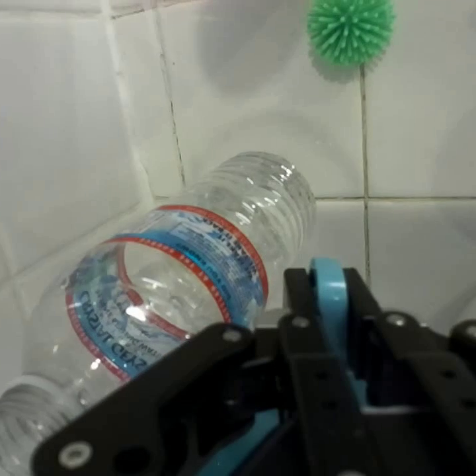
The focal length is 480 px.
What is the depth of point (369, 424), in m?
0.089
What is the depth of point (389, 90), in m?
0.240
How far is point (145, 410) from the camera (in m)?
0.094
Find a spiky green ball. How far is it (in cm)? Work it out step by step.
Location: (351, 30)
Opposite edges: (309, 32), (391, 32)
Apparent size = 391 - 309 = 82 px
Real size ≈ 3.6 cm
Depth = focal length × real size / apparent size = 480 × 3.6 / 82 = 21.1 cm
